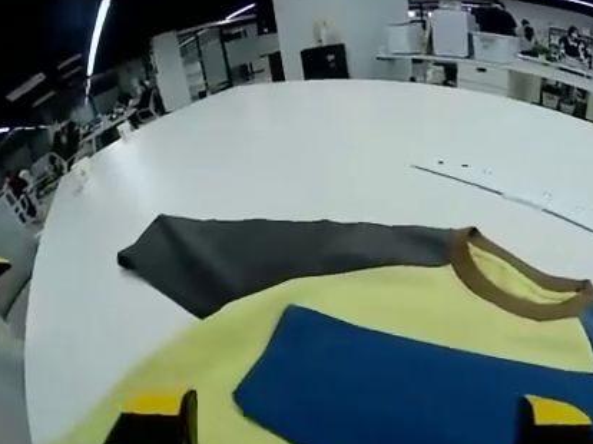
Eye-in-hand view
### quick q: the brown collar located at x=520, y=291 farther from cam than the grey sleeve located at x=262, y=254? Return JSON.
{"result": false}

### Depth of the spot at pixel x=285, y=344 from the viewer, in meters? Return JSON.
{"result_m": 0.19}

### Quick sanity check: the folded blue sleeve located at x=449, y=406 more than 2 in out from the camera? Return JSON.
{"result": true}

